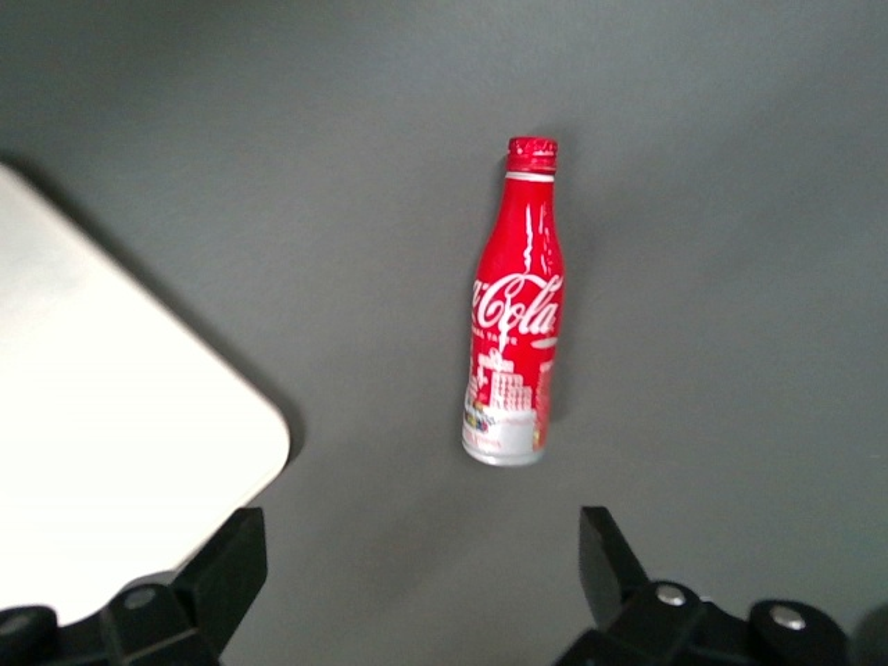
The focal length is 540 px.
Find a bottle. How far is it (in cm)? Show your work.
Location: (519, 280)
Opposite edges: (502, 465), (532, 138)
Apparent size = √((532 − 502)² + (465 − 138)²) = 328 px
Real size ≈ 18.5 cm
Depth = focal length × real size / apparent size = 540 × 18.5 / 328 = 30.5 cm
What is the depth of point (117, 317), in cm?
34.0
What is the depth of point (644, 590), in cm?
9.9
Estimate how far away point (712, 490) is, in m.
0.38
